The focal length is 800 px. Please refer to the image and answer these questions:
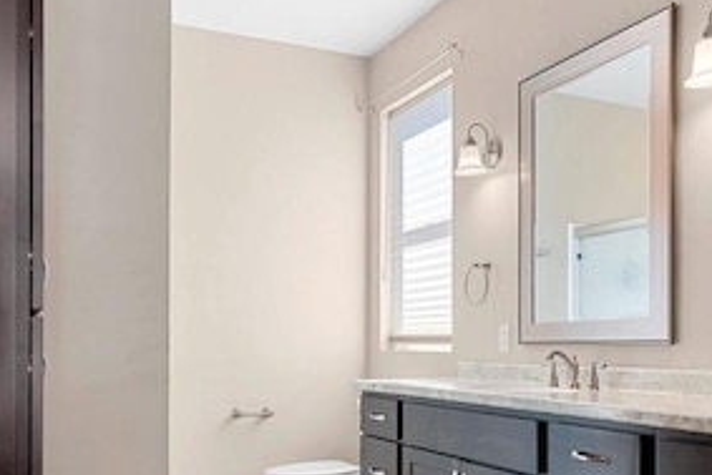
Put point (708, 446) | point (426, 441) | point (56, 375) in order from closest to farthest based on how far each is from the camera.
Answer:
point (708, 446), point (56, 375), point (426, 441)

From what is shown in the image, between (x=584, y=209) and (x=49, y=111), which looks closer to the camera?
(x=49, y=111)

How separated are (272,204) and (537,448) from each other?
2553 mm

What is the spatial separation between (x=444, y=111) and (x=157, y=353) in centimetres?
227

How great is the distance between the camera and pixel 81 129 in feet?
7.71

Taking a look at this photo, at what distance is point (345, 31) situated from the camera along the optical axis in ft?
14.3

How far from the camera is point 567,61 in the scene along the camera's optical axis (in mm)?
3034

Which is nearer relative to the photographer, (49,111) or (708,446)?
(708,446)

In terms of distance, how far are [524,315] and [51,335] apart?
180 cm

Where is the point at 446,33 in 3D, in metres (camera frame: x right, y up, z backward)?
(0.43, 0.94, -3.94)

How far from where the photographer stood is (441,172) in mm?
4092

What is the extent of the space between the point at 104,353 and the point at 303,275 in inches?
85.6

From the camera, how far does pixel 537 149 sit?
321 centimetres

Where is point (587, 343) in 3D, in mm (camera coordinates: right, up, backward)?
(824, -384, -2823)

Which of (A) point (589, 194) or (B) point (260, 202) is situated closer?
(A) point (589, 194)

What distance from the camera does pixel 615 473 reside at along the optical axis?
73.2 inches

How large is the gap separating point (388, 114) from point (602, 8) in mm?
1765

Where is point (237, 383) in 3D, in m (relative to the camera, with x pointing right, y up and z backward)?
(-0.63, -0.78, -4.17)

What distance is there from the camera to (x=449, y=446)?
102 inches

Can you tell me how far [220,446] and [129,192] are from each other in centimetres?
208

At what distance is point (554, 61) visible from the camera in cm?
313

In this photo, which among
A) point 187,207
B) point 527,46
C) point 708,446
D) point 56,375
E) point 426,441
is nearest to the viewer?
point 708,446

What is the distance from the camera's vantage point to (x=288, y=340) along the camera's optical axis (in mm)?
4322
